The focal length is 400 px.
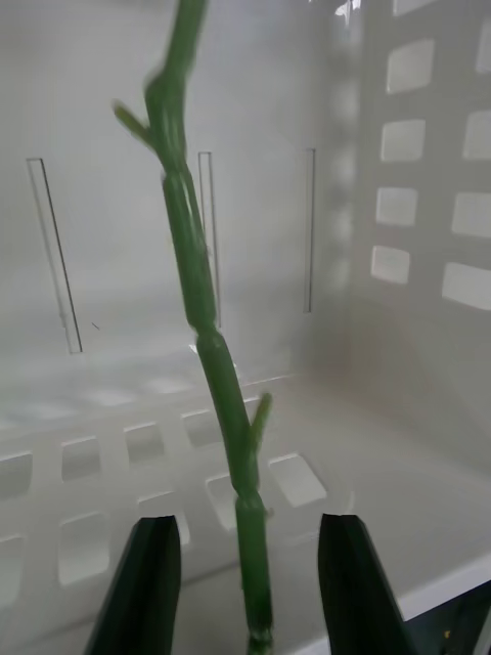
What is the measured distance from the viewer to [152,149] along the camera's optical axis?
0.147 m

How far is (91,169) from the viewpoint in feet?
0.471

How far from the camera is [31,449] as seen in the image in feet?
0.515

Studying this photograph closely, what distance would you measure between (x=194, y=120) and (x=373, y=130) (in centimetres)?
7.4

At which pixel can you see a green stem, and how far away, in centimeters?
(220, 389), 18.6 centimeters

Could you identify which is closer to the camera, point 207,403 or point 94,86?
point 94,86

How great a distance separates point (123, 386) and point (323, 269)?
0.106 m

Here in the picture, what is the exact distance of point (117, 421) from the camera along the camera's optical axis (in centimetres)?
17.1

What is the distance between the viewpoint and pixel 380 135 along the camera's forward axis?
0.164 m

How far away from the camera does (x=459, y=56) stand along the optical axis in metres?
0.131

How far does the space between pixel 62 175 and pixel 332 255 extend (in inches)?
4.61

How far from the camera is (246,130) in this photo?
0.159m

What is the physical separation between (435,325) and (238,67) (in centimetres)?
12.6

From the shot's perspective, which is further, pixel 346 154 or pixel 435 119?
pixel 346 154

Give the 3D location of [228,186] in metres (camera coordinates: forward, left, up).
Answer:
(0.162, 0.005, 0.057)

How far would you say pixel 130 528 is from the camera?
0.423 ft

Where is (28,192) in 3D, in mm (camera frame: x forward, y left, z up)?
(140, 74, 48)
